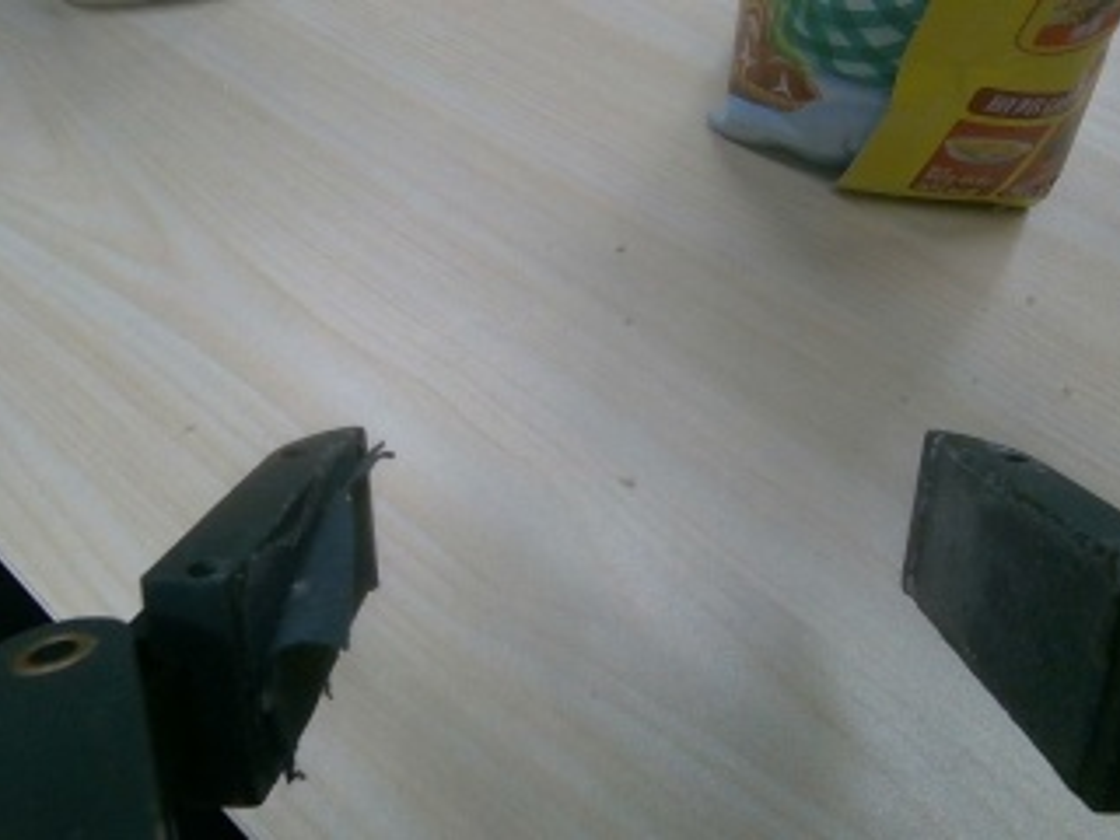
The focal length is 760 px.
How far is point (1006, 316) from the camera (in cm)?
15.8
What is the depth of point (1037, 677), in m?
0.07
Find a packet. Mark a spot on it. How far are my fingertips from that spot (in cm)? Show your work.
Where the fingertips would meet: pixel (629, 464), depth: about 11.2 cm
Packet: pixel (918, 96), depth: about 13.5 cm
Ahead = object depth - fingertip depth = 13.5 - 11.2 = 2.3 cm
Right of the fingertips: about 5.3 cm
Down from the fingertips: about -6.4 cm
Straight-line distance = sqrt(ahead^2 + right^2 + down^2) = sqrt(2.3^2 + 5.3^2 + (-6.4)^2) = 8.6 cm
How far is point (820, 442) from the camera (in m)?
0.15
